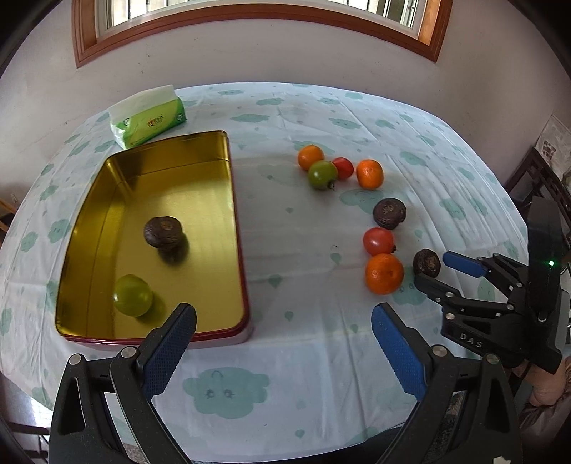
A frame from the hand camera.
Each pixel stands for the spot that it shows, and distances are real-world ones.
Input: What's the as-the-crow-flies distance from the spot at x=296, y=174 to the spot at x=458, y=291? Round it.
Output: About 23 centimetres, straight-line.
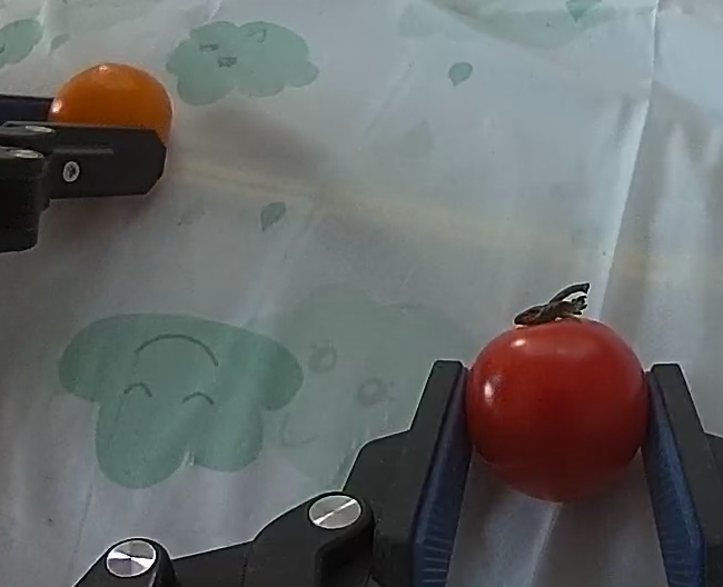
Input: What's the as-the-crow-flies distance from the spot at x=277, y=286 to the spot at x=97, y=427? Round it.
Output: About 6 centimetres, straight-line.
